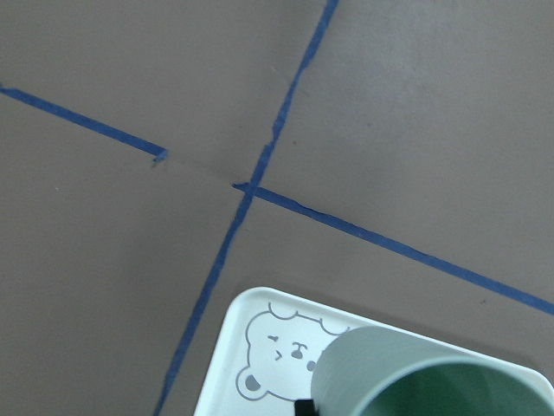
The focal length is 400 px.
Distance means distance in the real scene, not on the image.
The distance of the point at (7, 295) from the point at (51, 183) is about 112mm.
The range from the camera to the point at (107, 197) is 379mm.
Looking through the camera, the point at (119, 327) is about 370mm away.
Going straight from the point at (299, 40) to the point at (54, 257) covers 312mm.
Judging by eye, the point at (54, 257) is 375mm from the camera.
The camera depth at the point at (18, 257) is 375mm.
The z-distance from the camera to the point at (51, 183) is 380mm.
From where the picture was taken, the point at (299, 40) is about 390mm away.
